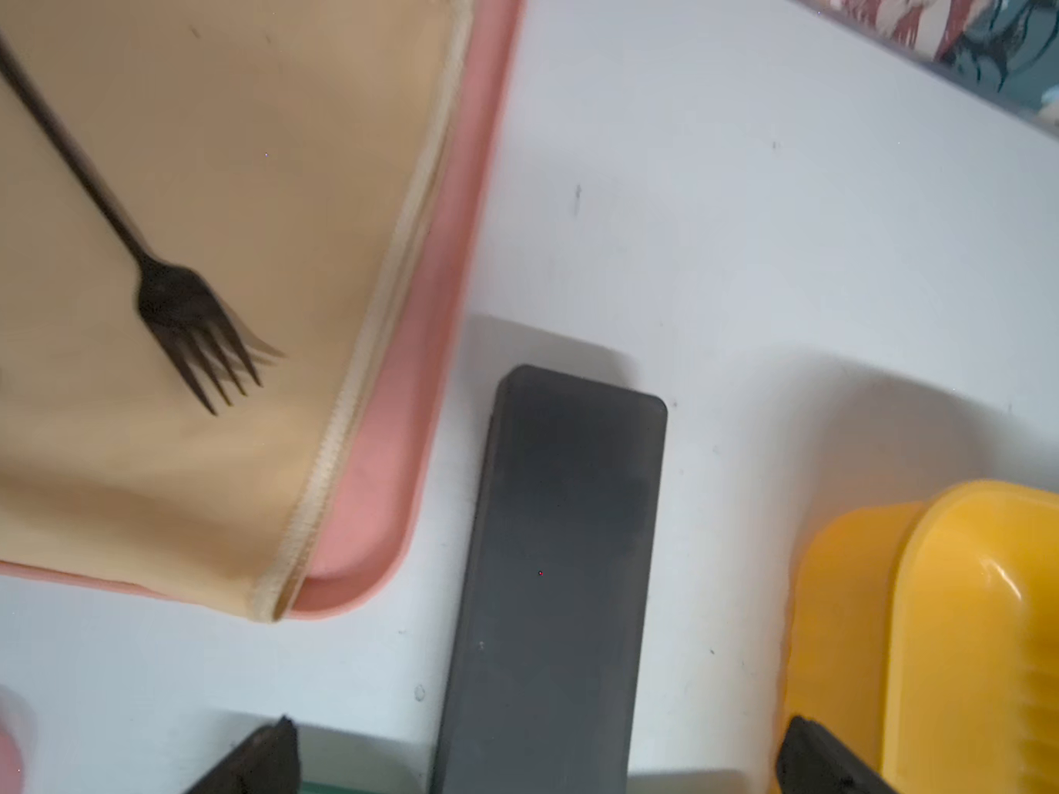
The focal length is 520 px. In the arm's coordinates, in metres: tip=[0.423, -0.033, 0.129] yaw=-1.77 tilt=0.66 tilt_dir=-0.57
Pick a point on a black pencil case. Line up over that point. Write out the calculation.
Black pencil case: at (554, 640)
Where the gripper would land: (470, 640)
Offset right in the picture ~ 0.032 m
Offset up in the picture ~ -0.001 m
Picture right, in the arm's axes = (cos(yaw), sin(yaw)) = (cos(-1.77), sin(-1.77)) = (-0.198, -0.980)
Picture up, in the arm's axes = (-sin(yaw), cos(yaw)) = (0.980, -0.198)
Move = offset right * picture right + offset up * picture up = 0.032 * (-0.198, -0.980) + (-0.001) * (0.980, -0.198) = (-0.007, -0.031) m
Goal = tip + move = (0.423, -0.033) + (-0.007, -0.031) = (0.416, -0.064) m
Length of the move = sqrt((-0.007)**2 + (-0.031)**2) = 0.032 m
Lined up before the move (within 0.02 m)? 0.032 >= 0.02, so no
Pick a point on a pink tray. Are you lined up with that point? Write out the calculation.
Pink tray: at (419, 320)
Where the gripper would land: (470, 640)
Offset right in the picture ~ -0.019 m
Offset up in the picture ~ 0.115 m
Picture right, in the arm's axes = (cos(yaw), sin(yaw)) = (cos(-1.77), sin(-1.77)) = (-0.198, -0.980)
Picture up, in the arm's axes = (-sin(yaw), cos(yaw)) = (0.980, -0.198)
Move = offset right * picture right + offset up * picture up = -0.019 * (-0.198, -0.980) + 0.115 * (0.980, -0.198) = (0.116, -0.004) m
Goal = tip + move = (0.423, -0.033) + (0.116, -0.004) = (0.539, -0.037) m
Length of the move = sqrt(0.116**2 + (-0.004)**2) = 0.116 m
Lined up (within 0.02 m)? 0.116 >= 0.02, so no
